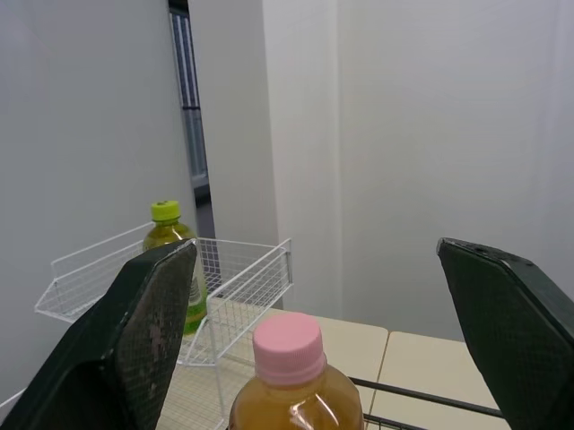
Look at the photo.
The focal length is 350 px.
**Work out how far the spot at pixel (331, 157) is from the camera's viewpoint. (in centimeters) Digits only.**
105.7

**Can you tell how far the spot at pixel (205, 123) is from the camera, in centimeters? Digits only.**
86.3

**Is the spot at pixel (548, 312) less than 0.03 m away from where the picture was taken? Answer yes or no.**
no

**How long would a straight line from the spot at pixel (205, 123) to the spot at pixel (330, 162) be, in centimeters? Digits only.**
38.7

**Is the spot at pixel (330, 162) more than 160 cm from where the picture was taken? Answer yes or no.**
no

